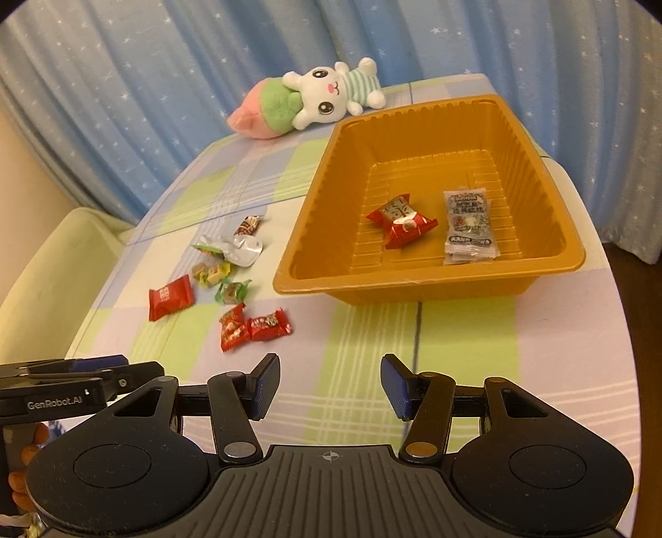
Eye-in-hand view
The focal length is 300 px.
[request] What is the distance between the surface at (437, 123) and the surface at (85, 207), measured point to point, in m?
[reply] 1.57 m
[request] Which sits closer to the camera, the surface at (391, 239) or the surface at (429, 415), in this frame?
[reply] the surface at (429, 415)
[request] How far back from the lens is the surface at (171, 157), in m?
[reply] 0.97 m
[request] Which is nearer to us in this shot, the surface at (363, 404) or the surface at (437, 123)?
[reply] the surface at (363, 404)
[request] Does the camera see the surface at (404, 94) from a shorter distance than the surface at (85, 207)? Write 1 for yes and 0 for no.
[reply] 1
